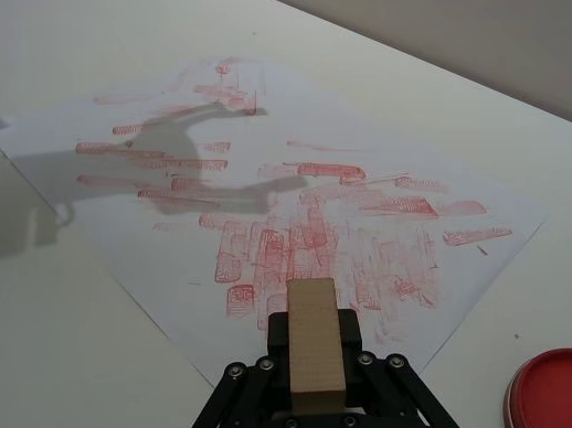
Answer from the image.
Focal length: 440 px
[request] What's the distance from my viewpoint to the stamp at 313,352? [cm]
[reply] 14.2 cm
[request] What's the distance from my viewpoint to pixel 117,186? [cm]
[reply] 24.7 cm
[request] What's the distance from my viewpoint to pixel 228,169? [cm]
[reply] 26.2 cm
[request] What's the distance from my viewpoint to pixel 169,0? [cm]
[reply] 47.2 cm
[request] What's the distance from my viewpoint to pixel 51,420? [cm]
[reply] 15.4 cm
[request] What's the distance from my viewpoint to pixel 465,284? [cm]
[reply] 20.6 cm
